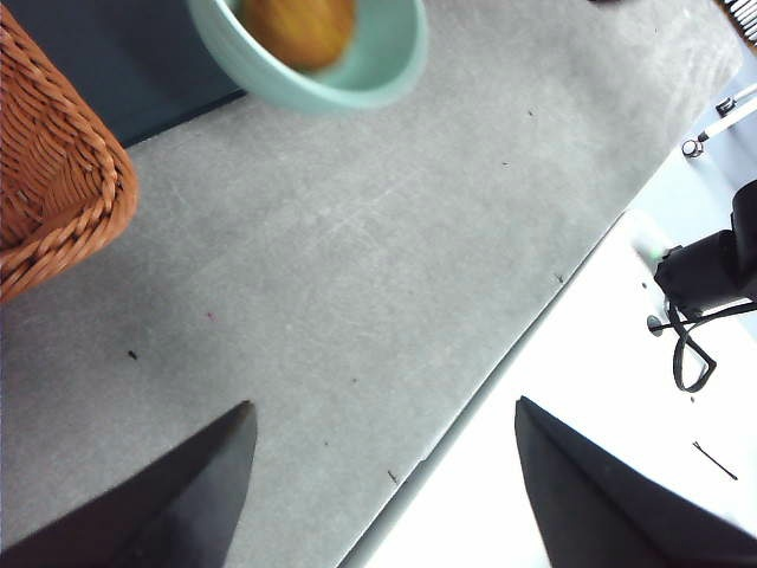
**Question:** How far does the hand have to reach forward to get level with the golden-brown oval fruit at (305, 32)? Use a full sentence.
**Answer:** Counting only the direction the gripper points, the golden-brown oval fruit at (305, 32) is ahead of the jaw tips by 24.1 cm.

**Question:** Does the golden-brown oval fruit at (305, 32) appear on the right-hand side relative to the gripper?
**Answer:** nope

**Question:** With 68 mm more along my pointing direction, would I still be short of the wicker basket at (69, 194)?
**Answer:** yep

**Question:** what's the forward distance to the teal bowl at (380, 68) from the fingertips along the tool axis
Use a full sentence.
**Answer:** The fingertips would draw even with the teal bowl at (380, 68) after a forward move of 23.9 cm.

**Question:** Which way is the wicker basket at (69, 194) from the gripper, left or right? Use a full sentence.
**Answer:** Measured against the claw, the wicker basket at (69, 194) lies left.

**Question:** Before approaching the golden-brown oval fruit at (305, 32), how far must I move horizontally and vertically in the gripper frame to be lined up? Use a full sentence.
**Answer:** The sideways and vertical offset from the gripper's axis to the golden-brown oval fruit at (305, 32) is 4.9 cm to the left and 9.9 cm up.

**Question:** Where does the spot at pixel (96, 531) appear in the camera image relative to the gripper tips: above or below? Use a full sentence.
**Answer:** In the camera image, the spot at pixel (96, 531) is below the gripper tips.

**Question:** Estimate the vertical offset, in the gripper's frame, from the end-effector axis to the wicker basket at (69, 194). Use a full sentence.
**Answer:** The TCP, moving up or down in the gripper's frame to center on the wicker basket at (69, 194), needs to go 2.3 cm up.

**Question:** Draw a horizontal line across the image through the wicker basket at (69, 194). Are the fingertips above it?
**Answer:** Nope.

